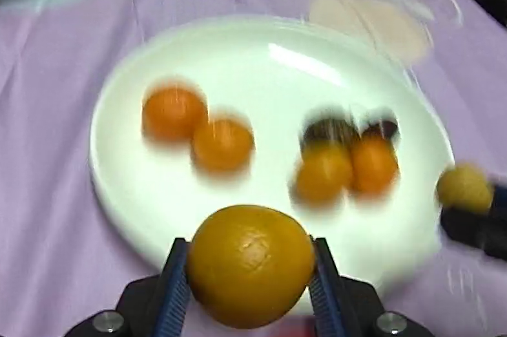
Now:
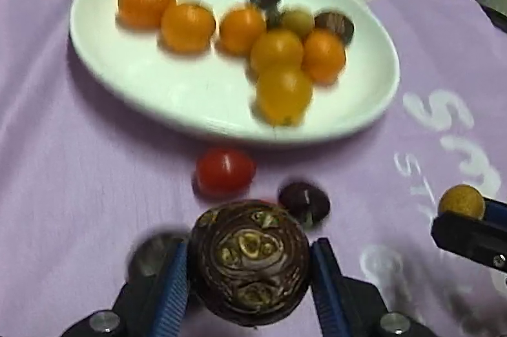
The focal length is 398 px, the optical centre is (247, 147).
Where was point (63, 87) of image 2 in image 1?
[94, 227]
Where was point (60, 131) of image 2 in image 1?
[96, 280]
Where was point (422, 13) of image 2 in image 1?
[470, 73]
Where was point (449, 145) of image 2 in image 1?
hidden
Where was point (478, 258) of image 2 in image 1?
moved
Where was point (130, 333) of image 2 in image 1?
on the gripper
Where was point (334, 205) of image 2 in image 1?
out of view
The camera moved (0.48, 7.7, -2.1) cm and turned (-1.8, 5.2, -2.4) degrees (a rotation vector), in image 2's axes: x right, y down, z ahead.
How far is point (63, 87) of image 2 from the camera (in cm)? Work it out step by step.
Match in image 1: (94, 227)
Lens distortion: too large to triangulate
Estimated depth ≈ 24.7 cm
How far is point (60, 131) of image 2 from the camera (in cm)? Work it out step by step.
Match in image 1: (96, 280)
Lens distortion: too large to triangulate
Estimated depth ≈ 22.6 cm
